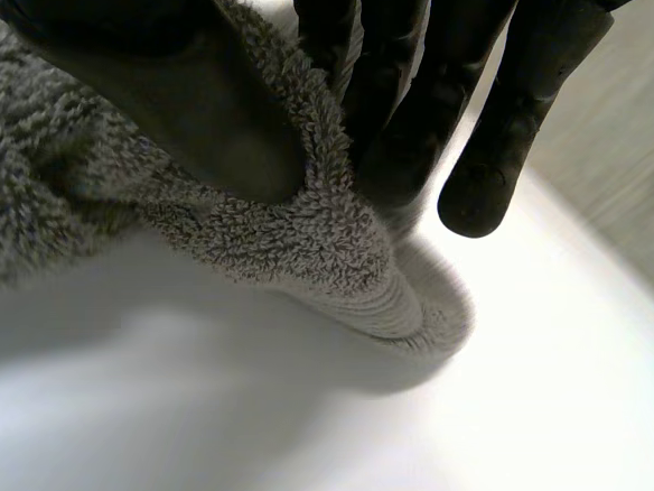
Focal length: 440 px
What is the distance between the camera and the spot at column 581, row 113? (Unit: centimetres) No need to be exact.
64 centimetres
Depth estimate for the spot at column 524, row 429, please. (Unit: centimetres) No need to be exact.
24 centimetres
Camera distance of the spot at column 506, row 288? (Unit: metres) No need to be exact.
0.35 metres
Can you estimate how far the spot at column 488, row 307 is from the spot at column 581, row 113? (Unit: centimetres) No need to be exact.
49 centimetres
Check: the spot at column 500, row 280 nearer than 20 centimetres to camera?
No
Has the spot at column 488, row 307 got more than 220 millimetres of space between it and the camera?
Yes
